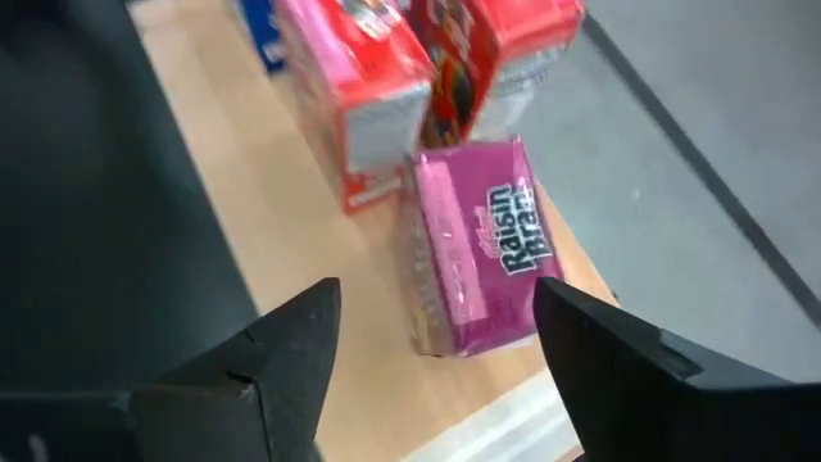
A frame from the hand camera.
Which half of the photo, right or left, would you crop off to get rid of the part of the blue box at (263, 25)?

left

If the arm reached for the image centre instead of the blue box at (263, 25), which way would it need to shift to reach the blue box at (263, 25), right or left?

left

